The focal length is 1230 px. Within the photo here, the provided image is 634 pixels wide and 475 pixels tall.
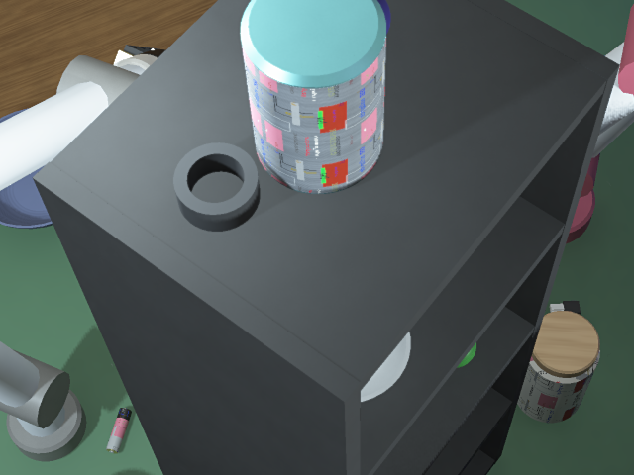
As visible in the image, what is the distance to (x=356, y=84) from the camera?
616mm

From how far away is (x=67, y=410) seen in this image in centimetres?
136.2

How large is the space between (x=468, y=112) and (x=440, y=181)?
0.167 ft

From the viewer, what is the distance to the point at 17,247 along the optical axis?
4.934ft

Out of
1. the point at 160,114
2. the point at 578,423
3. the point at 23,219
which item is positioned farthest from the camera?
the point at 23,219

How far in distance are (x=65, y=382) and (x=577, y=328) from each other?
535mm

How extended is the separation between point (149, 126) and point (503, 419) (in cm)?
63.5

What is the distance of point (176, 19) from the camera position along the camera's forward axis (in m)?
2.835

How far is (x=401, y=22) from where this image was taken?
0.759m

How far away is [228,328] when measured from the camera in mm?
677

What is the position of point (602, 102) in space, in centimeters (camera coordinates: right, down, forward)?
(17.6, -8.3, 75.7)

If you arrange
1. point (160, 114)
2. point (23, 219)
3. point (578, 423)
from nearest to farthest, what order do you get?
point (160, 114) → point (578, 423) → point (23, 219)

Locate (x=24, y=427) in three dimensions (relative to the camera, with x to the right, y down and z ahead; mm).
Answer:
(-316, 205, 1336)

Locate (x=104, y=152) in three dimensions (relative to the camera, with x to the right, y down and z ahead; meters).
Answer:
(-0.124, -0.049, 0.719)

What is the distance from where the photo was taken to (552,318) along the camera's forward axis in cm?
128.2

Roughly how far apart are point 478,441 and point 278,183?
54.6cm

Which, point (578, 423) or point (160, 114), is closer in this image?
point (160, 114)

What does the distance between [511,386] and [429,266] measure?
0.517 meters

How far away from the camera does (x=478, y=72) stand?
73.8 centimetres

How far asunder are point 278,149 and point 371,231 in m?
0.070

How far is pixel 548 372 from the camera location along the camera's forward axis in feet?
4.147

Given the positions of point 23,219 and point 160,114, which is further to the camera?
point 23,219
